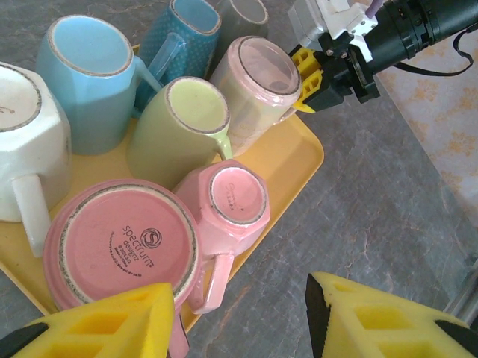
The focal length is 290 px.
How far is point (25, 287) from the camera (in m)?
0.223
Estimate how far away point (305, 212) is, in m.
0.393
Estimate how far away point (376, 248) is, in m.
0.430
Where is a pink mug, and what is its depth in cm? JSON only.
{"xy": [123, 236], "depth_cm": 16.5}
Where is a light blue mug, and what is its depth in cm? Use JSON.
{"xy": [191, 19], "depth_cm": 27.9}
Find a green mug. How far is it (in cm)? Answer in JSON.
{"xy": [180, 134], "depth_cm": 23.2}
